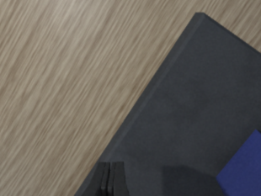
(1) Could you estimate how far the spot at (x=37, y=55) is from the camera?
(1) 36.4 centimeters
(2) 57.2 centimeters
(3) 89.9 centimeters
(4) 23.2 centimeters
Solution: 3
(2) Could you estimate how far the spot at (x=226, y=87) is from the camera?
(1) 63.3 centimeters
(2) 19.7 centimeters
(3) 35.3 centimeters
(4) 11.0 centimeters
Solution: 2
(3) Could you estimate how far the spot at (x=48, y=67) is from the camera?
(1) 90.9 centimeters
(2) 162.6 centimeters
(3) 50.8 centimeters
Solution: 1
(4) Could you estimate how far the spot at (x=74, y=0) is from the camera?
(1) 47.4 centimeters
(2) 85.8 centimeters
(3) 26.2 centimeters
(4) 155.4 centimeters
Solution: 2
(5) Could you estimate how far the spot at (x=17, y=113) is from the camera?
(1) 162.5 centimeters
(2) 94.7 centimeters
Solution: 2
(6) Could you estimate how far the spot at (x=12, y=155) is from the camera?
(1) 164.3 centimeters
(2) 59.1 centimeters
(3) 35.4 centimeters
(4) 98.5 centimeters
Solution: 4
